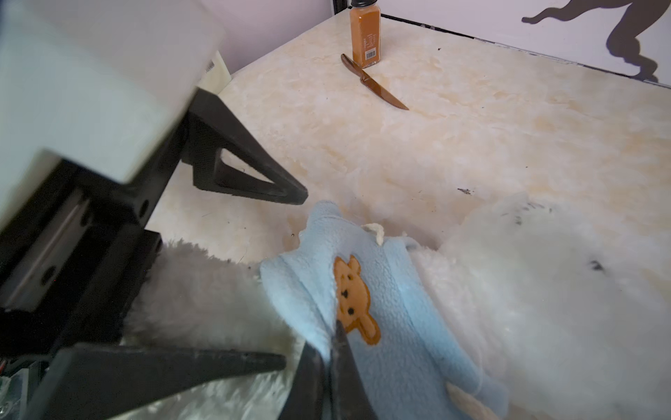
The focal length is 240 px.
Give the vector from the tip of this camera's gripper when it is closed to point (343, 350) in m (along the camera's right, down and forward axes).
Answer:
(0.007, -0.005, -0.019)

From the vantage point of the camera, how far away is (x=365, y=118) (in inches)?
14.76

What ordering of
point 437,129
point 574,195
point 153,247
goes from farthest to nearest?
1. point 437,129
2. point 574,195
3. point 153,247

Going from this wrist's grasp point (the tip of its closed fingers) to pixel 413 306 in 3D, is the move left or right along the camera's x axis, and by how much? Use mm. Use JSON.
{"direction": "right", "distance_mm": 43}

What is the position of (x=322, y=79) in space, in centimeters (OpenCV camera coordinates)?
(-0.7, -21.8, 46.1)

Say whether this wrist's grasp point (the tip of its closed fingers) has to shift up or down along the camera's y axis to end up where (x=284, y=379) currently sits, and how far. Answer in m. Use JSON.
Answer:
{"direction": "down", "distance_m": 0.024}

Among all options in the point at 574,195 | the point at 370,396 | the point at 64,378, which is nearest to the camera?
the point at 64,378

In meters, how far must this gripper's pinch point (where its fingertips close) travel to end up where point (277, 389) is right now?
0.033

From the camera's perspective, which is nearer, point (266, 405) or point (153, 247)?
point (266, 405)

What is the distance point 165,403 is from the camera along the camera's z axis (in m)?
0.088

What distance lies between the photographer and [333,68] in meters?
0.475

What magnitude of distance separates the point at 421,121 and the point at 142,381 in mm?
375

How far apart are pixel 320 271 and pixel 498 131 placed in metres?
0.333

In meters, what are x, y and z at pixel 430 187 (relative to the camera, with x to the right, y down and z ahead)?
(0.126, -0.014, 0.284)

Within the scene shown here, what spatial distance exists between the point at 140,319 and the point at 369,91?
0.413 meters

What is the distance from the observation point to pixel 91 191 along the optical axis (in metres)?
0.085

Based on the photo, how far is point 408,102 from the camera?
37.7 cm

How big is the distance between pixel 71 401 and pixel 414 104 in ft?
1.373

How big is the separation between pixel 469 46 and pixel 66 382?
58.6 centimetres

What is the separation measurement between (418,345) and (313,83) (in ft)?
1.473

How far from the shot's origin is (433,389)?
0.318ft

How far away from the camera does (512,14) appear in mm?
411

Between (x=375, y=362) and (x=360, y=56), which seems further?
(x=360, y=56)

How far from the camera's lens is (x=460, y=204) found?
264 mm

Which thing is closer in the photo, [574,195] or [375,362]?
[375,362]

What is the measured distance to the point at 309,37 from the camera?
0.577 metres

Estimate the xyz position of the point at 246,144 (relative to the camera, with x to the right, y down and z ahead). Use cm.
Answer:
(-4.5, -2.9, 13.3)
